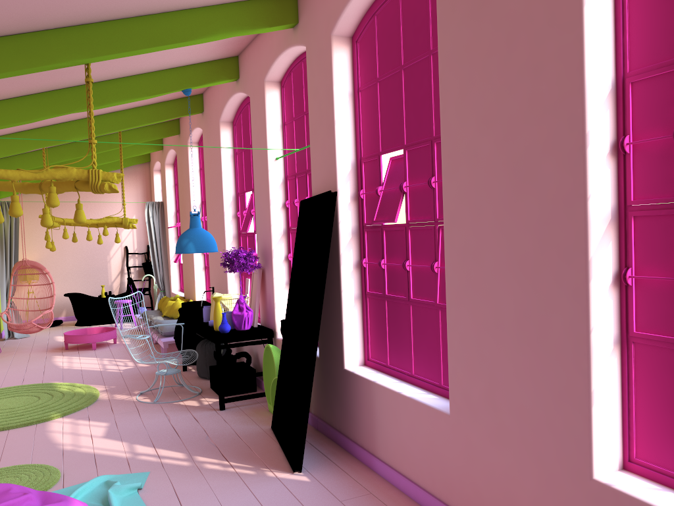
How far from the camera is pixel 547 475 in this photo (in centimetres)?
292

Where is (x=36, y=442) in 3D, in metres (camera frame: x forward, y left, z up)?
(5.55, 2.86, -1.73)

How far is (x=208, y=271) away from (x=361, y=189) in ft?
20.1

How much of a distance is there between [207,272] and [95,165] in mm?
5774

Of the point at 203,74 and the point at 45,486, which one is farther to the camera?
the point at 203,74

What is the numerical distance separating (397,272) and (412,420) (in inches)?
44.2

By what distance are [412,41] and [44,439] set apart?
492 cm

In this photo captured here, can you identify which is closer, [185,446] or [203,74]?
[185,446]

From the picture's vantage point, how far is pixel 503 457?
321 centimetres

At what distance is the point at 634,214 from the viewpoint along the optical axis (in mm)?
2622

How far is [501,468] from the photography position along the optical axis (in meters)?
3.23

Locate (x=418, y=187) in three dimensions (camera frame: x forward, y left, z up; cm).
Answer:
(420, -59, 52)

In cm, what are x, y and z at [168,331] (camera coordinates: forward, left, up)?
(933, 269, -114)

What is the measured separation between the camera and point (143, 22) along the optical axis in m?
4.89

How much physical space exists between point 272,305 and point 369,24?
3261 millimetres

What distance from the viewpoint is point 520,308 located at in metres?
3.02

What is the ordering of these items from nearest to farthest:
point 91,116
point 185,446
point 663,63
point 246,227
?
point 663,63 → point 91,116 → point 185,446 → point 246,227

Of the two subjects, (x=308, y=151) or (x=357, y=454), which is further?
(x=308, y=151)

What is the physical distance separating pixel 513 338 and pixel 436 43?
2.06 m

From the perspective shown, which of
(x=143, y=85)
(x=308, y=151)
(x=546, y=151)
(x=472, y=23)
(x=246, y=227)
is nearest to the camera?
(x=546, y=151)

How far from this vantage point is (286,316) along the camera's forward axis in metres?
5.62

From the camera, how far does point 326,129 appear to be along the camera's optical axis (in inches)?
199

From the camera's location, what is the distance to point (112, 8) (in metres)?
4.54
